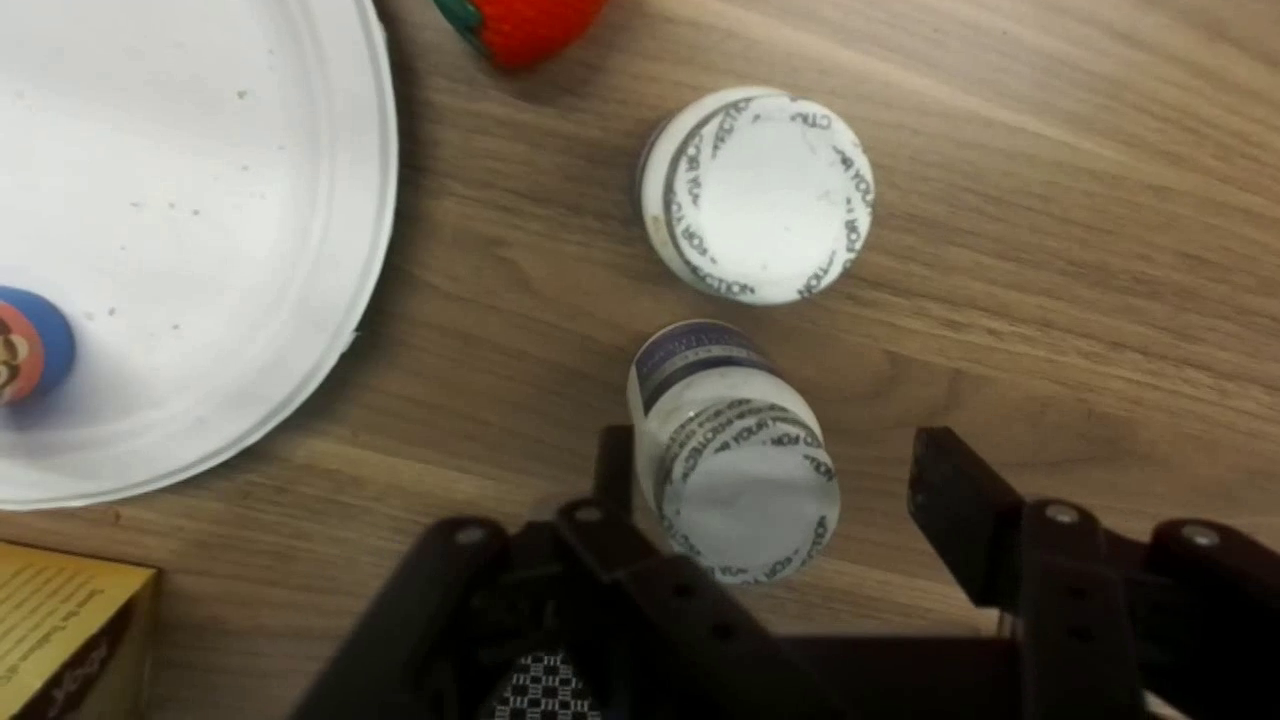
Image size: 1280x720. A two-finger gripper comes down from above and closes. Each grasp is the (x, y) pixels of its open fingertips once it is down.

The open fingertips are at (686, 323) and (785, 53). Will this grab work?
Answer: Yes

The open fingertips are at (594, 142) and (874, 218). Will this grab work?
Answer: Yes

